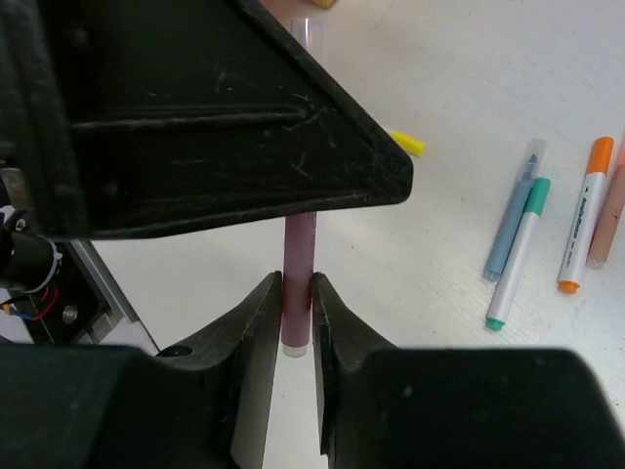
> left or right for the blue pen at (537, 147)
Right
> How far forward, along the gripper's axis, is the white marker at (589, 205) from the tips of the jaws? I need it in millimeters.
115 mm
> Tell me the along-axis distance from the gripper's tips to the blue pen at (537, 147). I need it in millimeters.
171 mm
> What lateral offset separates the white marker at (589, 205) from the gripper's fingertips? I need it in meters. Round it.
Right 0.21 m
